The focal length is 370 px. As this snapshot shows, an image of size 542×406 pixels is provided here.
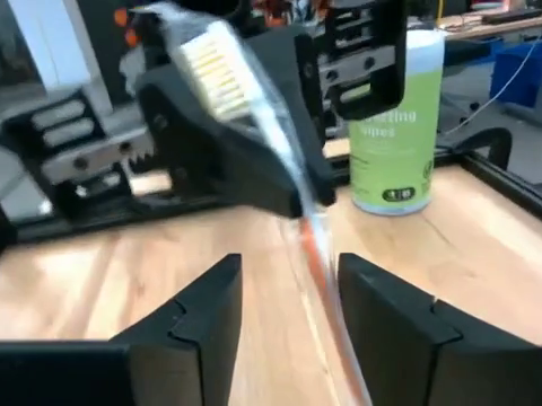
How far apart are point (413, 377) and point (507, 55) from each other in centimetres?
341.8

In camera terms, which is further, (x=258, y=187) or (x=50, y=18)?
(x=50, y=18)

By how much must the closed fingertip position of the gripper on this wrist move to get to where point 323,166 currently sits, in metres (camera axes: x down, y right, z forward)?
(-0.030, 0.010, -0.002)

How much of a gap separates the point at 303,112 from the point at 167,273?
36.8 centimetres

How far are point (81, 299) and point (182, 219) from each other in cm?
18.1

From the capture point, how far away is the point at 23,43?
4.00 meters

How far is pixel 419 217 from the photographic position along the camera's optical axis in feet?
1.57

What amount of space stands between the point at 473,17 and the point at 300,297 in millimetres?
2521

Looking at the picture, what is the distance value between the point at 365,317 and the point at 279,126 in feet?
0.21

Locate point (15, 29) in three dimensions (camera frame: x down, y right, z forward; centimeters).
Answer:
(-194.8, -287.4, 393.1)

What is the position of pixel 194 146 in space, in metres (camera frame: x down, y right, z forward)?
(-0.023, -0.031, 0.145)

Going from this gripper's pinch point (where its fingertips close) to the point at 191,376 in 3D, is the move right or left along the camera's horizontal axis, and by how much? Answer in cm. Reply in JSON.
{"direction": "left", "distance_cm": 1.7}

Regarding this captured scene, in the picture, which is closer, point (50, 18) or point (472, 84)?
point (472, 84)

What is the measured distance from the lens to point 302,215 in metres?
0.11

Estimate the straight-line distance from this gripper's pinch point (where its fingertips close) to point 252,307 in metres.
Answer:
0.29

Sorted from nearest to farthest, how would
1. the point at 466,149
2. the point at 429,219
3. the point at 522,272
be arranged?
the point at 522,272, the point at 429,219, the point at 466,149

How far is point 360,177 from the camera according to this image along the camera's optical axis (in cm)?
48.6

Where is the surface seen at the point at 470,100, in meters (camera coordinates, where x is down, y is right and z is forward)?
(-0.833, 1.621, 3.032)

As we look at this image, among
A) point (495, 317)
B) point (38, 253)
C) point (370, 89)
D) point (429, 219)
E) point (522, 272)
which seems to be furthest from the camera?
point (38, 253)

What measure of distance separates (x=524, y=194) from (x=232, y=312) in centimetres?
50.5

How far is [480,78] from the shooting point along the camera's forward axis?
3.22 m

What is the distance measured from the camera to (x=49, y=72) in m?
4.20

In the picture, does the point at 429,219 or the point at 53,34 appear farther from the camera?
the point at 53,34

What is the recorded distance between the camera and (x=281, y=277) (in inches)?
16.31

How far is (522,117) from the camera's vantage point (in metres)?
2.74

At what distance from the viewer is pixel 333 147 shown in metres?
0.68

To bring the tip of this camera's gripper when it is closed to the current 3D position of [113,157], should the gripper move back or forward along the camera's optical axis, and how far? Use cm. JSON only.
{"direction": "forward", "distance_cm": 4.6}
